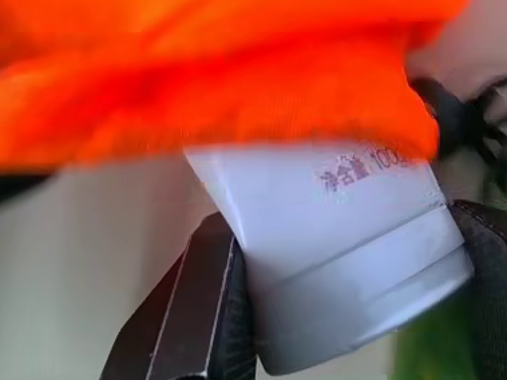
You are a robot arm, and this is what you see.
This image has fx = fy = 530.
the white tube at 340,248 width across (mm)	33
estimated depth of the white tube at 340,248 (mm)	78
